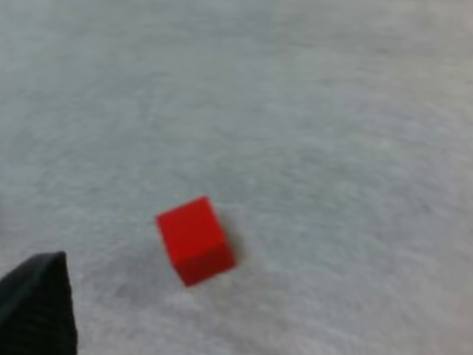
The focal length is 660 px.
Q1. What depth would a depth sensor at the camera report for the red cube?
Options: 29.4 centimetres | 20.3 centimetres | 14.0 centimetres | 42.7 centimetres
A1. 42.7 centimetres

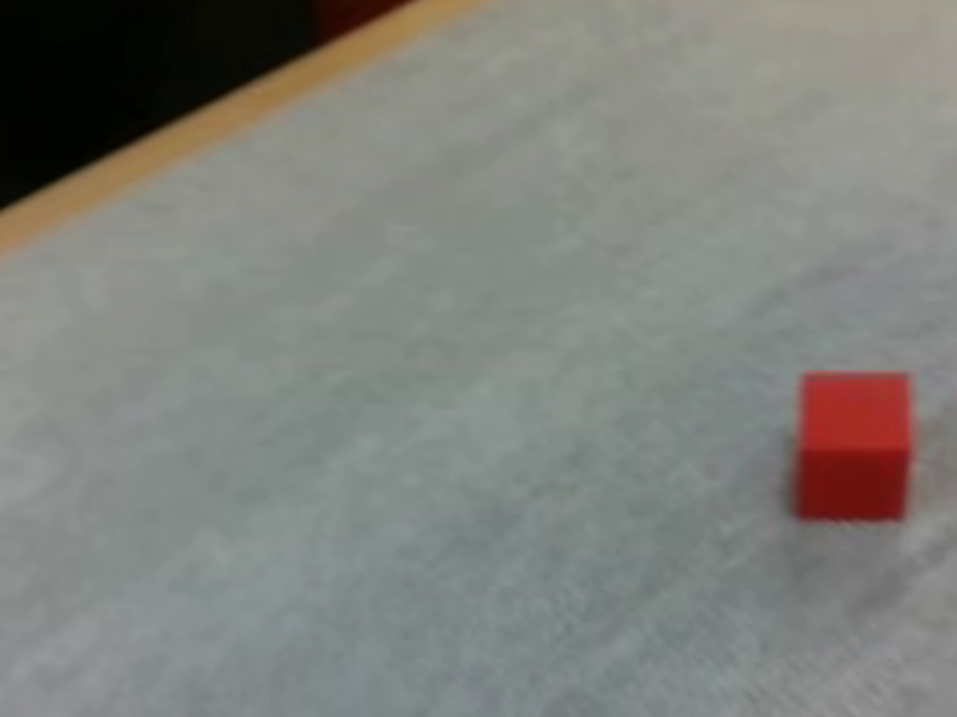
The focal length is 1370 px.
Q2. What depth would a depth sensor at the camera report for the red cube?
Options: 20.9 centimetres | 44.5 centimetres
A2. 44.5 centimetres

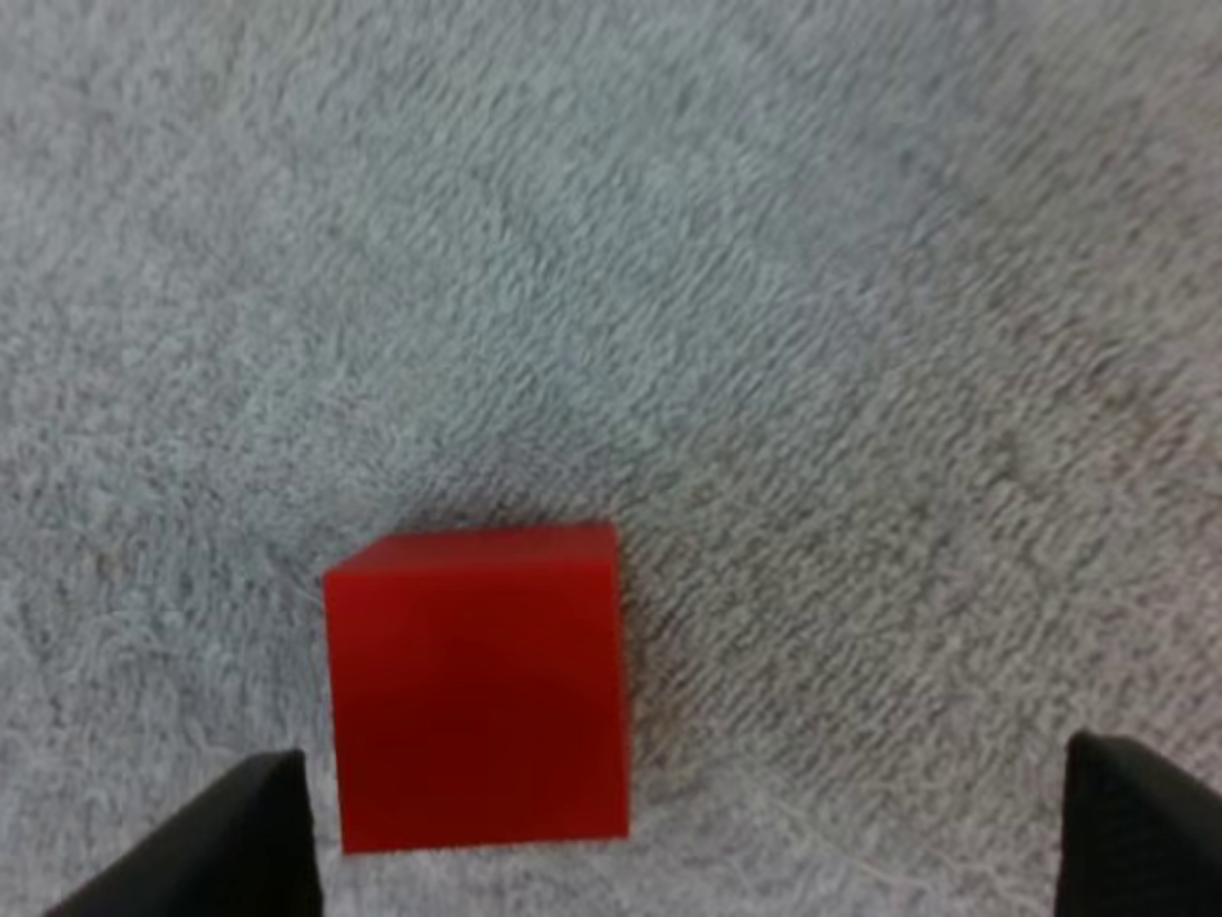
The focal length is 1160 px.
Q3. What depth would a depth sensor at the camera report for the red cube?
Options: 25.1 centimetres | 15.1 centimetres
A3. 15.1 centimetres

